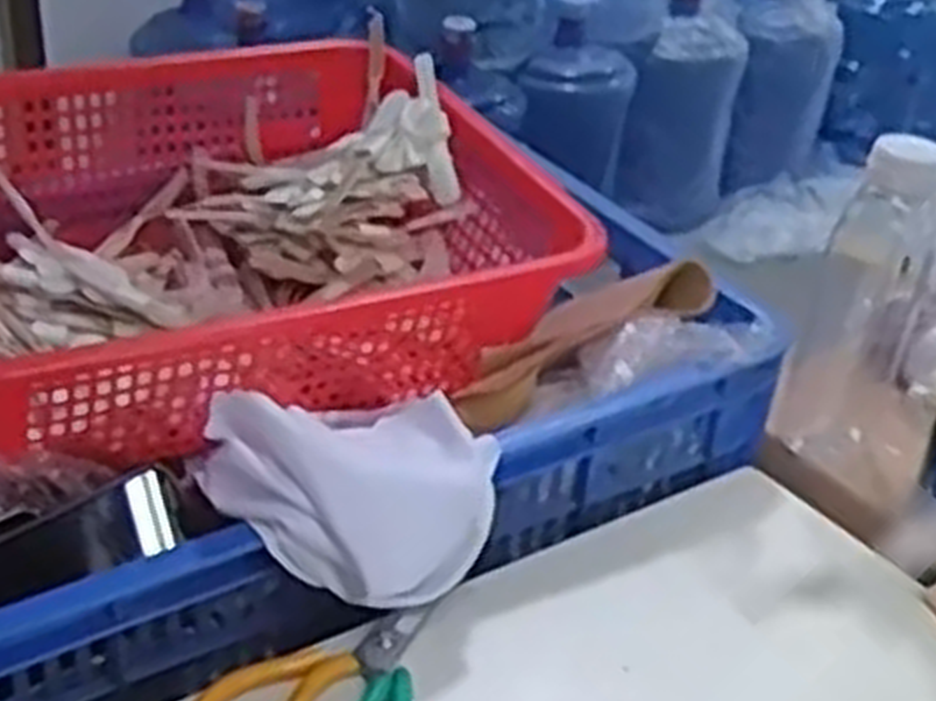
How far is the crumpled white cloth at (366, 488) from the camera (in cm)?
69.3
